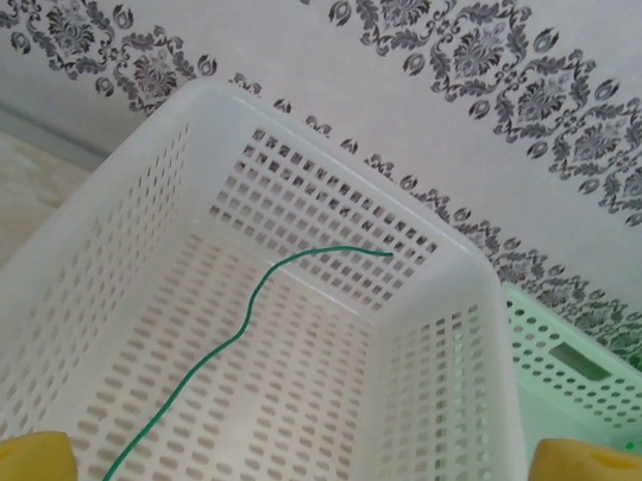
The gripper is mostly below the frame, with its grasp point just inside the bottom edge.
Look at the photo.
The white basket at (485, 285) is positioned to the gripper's right.
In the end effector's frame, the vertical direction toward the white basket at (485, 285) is down.
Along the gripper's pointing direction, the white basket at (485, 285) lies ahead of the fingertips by 25.2 cm.
